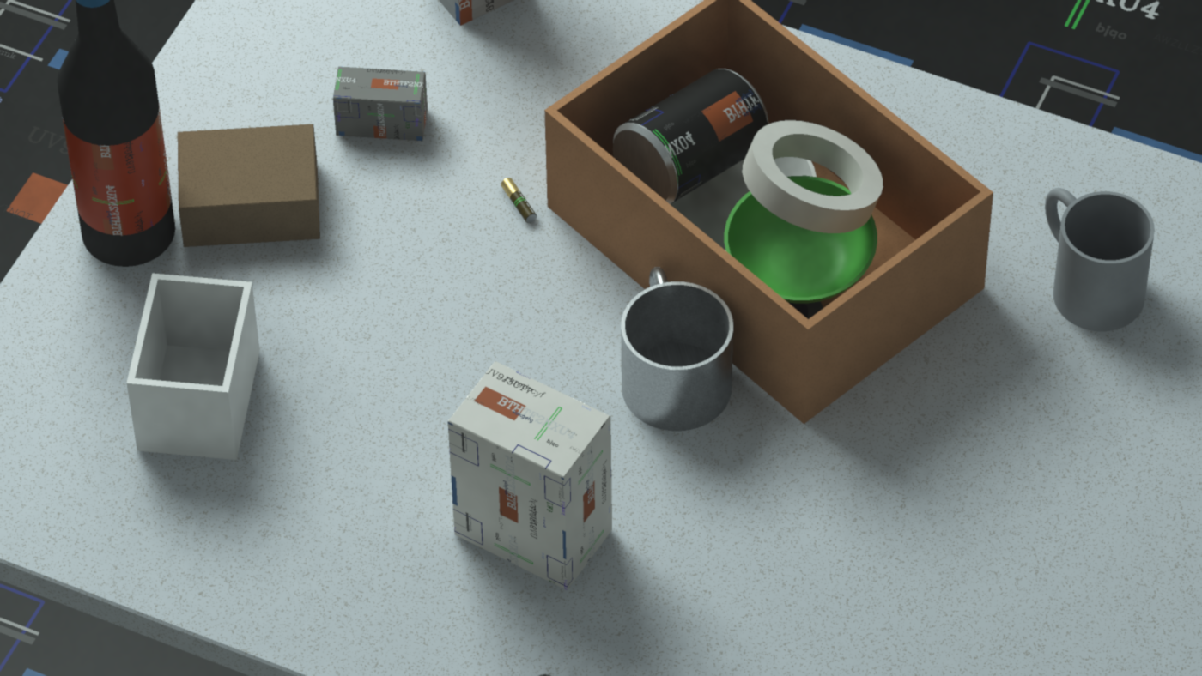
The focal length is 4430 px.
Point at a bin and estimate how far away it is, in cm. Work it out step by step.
Position in the image: (193, 366)
Edges: (185, 455), (201, 278)
Size in pixels = √((201 - 185)² + (455 - 278)²) = 178 px
Real size ≈ 13.8 cm
Depth = focal length × real size / size in pixels = 4430 × 13.8 / 178 = 343.4 cm
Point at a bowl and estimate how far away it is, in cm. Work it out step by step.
Position in the image: (798, 249)
Edges: (725, 238), (868, 266)
Size in pixels = √((868 - 725)² + (266 - 238)²) = 146 px
Real size ≈ 11.5 cm
Depth = focal length × real size / size in pixels = 4430 × 11.5 / 146 = 348.9 cm
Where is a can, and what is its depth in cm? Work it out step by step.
Position in the image: (692, 134)
Edges: (632, 173), (758, 95)
Size in pixels = √((758 - 632)² + (173 - 95)²) = 148 px
Real size ≈ 12.0 cm
Depth = focal length × real size / size in pixels = 4430 × 12.0 / 148 = 359.2 cm
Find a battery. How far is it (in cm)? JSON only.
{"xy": [519, 200], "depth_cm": 358.7}
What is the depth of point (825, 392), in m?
3.450
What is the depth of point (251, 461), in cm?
344.0
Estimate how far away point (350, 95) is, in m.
3.608
